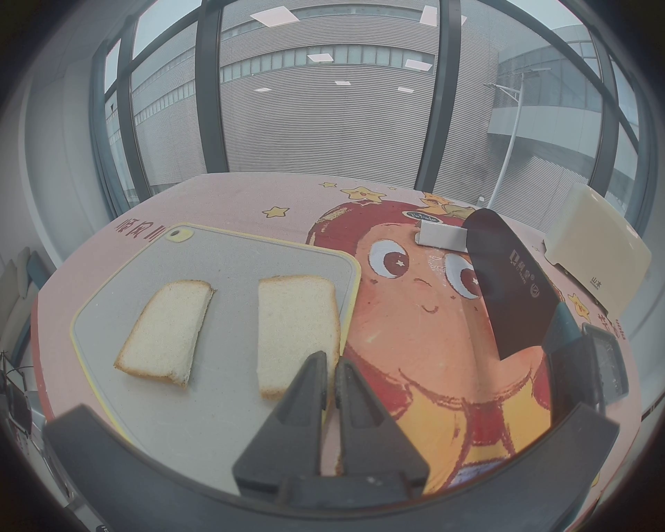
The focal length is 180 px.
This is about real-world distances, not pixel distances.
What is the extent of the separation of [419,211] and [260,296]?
271 millimetres

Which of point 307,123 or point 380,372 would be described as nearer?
point 380,372

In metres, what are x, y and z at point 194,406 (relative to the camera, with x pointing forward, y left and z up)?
(0.065, 0.071, -0.073)

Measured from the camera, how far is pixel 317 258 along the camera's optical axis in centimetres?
16.1

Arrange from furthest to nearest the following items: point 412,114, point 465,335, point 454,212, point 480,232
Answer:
point 412,114 > point 454,212 > point 480,232 > point 465,335

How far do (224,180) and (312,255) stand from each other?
38.0cm

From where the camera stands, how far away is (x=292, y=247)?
171mm

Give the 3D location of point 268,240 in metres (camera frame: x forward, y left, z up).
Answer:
(0.178, 0.064, 0.026)

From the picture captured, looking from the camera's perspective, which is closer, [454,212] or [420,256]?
[420,256]

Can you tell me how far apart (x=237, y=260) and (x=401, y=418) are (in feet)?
0.550

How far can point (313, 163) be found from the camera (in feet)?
3.550

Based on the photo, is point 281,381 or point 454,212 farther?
point 454,212

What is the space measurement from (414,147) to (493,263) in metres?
1.067

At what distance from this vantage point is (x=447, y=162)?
0.815 meters

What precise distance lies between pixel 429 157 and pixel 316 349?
1.046 m

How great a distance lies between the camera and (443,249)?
7.35 inches

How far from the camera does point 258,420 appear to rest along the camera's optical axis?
0.066 m

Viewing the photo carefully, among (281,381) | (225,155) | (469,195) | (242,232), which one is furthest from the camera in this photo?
(225,155)

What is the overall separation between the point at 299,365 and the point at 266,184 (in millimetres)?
352

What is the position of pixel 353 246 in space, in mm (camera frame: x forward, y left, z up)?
(183, -22, 20)

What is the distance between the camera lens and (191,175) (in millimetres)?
1289

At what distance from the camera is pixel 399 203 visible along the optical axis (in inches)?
11.49

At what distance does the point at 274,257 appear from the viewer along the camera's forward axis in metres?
0.159
